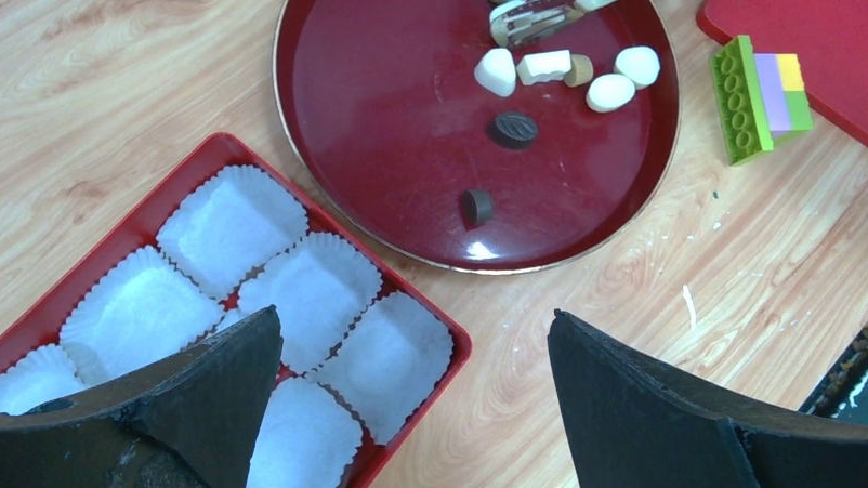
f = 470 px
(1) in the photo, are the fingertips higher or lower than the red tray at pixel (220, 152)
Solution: lower
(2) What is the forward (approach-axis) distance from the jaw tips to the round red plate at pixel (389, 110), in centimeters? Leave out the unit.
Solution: 22.7
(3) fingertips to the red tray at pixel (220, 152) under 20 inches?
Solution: yep
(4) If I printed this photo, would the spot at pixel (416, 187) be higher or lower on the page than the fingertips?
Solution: higher
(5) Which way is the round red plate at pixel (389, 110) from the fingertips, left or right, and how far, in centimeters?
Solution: left by 2.1
